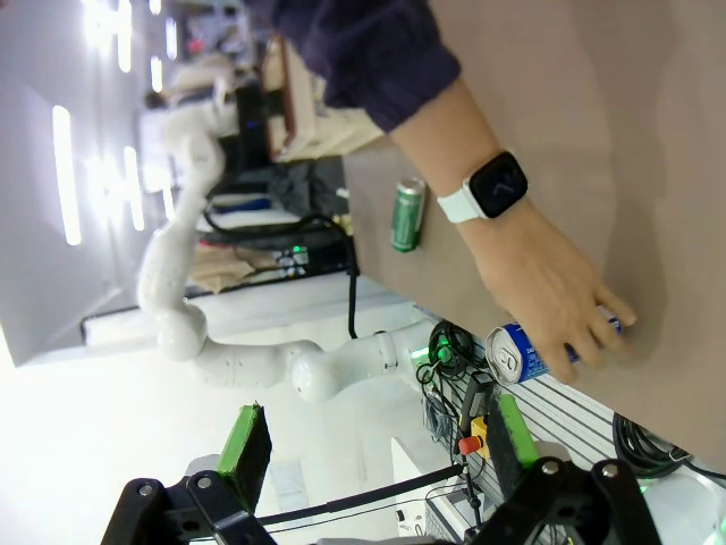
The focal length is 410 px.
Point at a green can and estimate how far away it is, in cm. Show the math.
Location: (410, 214)
Edge pixels: (403, 252), (413, 177)
Span in the image = sqrt((413 - 403)**2 + (252 - 177)**2) = 76 px
Actual span ~ 13.5 cm
Distance from the camera = focal length * actual span / span in the image = 410 * 13.5 / 76 = 72.8 cm
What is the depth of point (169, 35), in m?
2.545
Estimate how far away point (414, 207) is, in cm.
68.2
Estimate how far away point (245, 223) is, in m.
1.611
